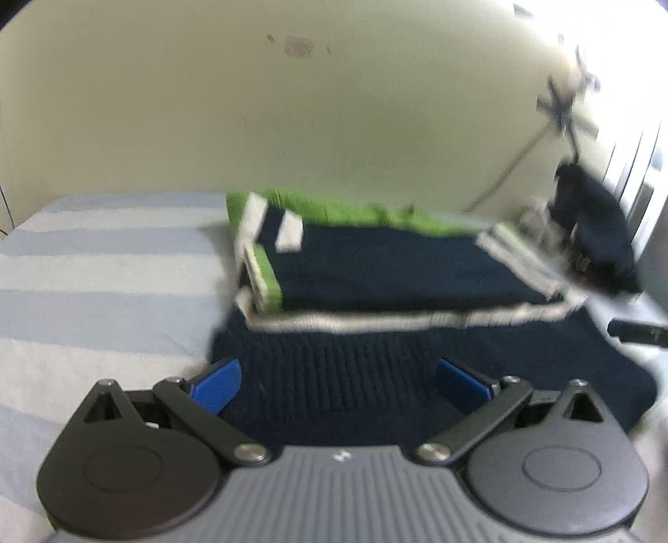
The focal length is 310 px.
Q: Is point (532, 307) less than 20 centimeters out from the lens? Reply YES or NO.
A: NO
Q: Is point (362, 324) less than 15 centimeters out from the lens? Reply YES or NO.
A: NO
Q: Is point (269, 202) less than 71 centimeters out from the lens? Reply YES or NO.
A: YES
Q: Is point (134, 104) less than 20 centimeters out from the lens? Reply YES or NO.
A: NO
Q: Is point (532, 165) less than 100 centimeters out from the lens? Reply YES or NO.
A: YES
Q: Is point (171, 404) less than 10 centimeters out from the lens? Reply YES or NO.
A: YES
